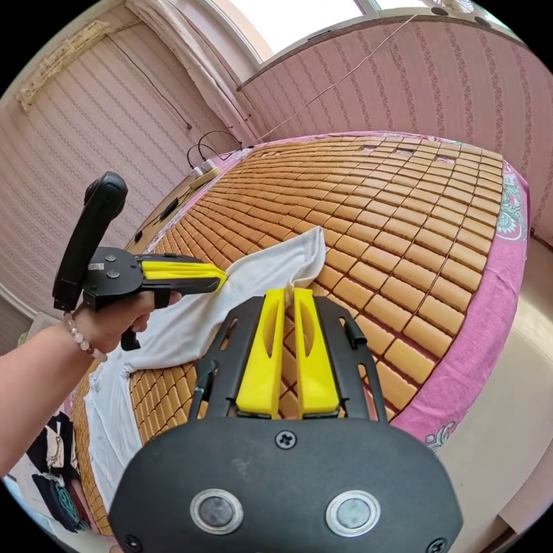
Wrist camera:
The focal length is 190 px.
**Question:** Distance of the spot at pixel <325, 372> relative to the spot at pixel <185, 305>?
1) 142mm 2) 31mm 3) 306mm 4) 66mm
**Answer:** 3

**Question:** Does the spot at pixel <185, 305> lie beyond 700mm of the camera?
1) No 2) Yes
**Answer:** 1

**Question:** The spot at pixel <137, 378> closer than 160mm to the lens?
1) No 2) Yes
**Answer:** 1

**Question:** How far does the spot at pixel <325, 372> lie from the point of view of this shot?
1) 66mm 2) 127mm
**Answer:** 1

**Question:** What depth would a depth sensor at the camera report for the spot at pixel <245, 249>?
1) 322mm 2) 530mm
**Answer:** 1

